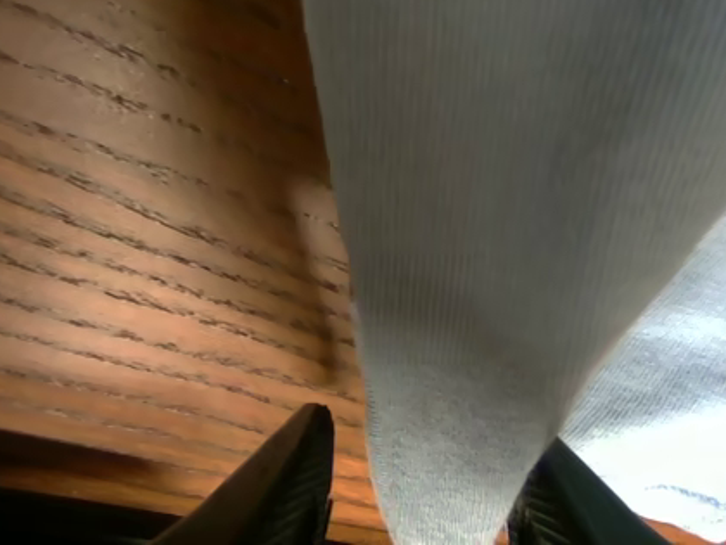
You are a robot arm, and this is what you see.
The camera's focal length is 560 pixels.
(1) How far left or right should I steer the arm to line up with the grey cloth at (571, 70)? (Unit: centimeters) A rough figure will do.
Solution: right by 2
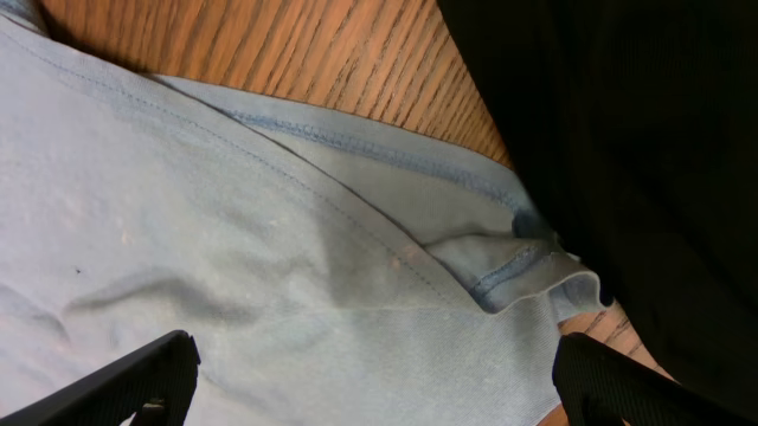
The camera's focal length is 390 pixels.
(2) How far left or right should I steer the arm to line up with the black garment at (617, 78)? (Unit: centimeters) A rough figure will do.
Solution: right by 8
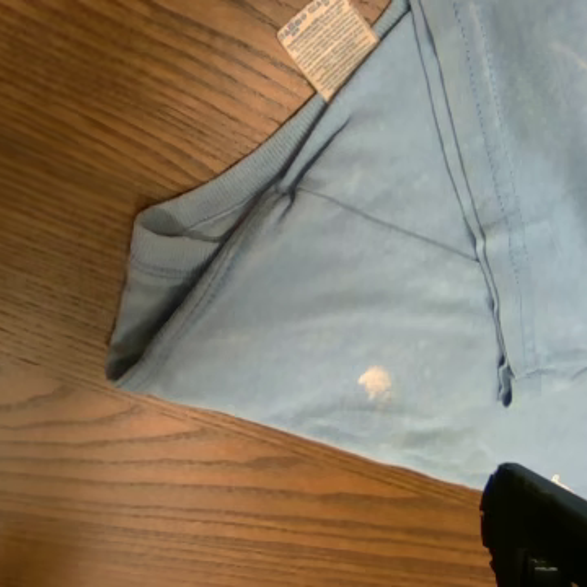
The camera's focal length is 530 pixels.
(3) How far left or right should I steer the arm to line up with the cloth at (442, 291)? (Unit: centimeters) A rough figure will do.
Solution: right by 9
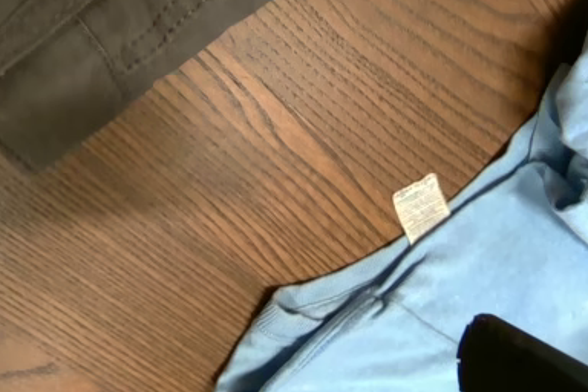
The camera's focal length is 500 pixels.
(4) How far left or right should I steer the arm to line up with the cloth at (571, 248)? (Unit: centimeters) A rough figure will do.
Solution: right by 20
